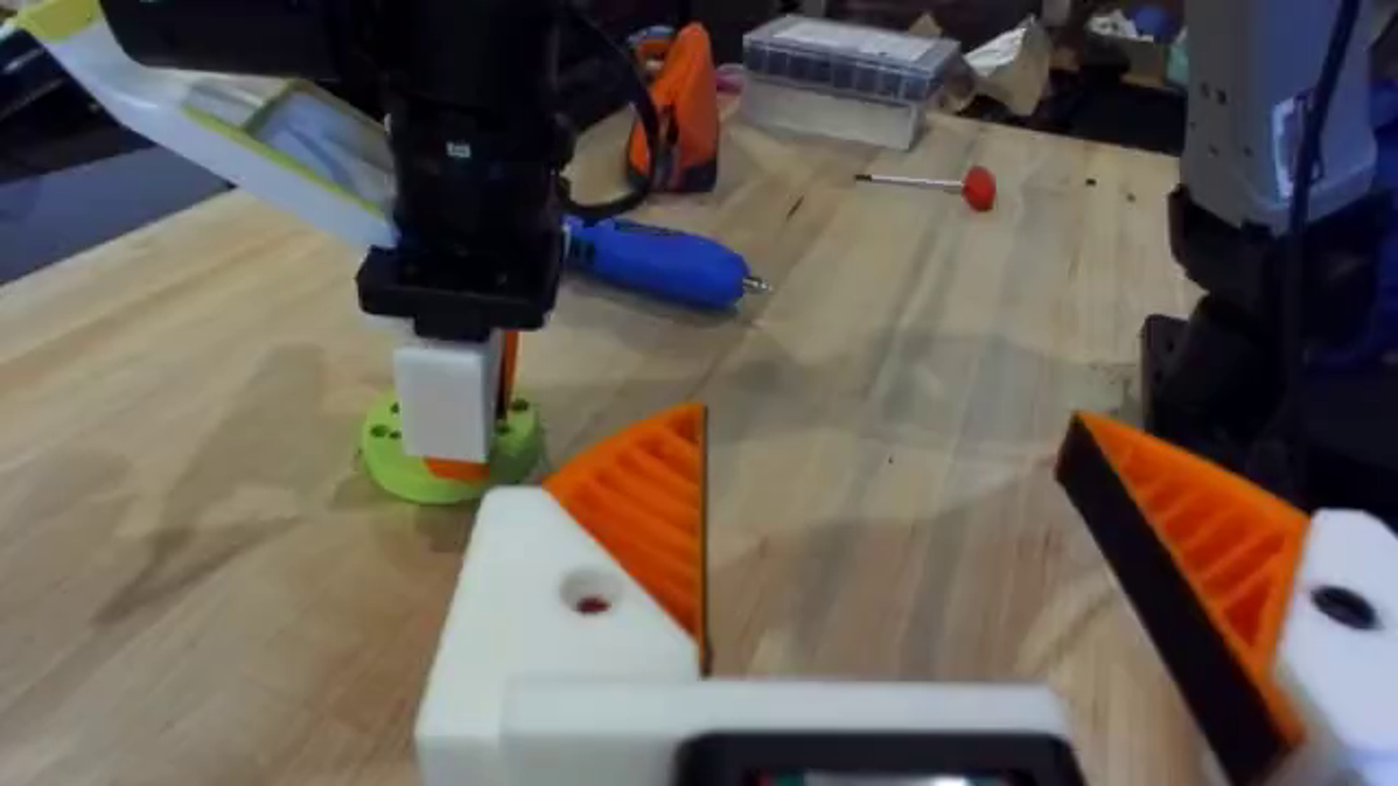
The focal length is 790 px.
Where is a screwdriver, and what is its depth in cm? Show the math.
Position in the image: (667, 263)
Edges: (657, 297), (674, 229)
Size in pixels = sqrt((674 - 657)**2 + (297 - 229)**2) = 70 px
Physical size ~ 4.6 cm
Depth = focal length * physical size / size in pixels = 790 * 4.6 / 70 = 51.9 cm
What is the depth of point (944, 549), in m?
0.383
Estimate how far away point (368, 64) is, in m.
0.244
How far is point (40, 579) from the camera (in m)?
0.340
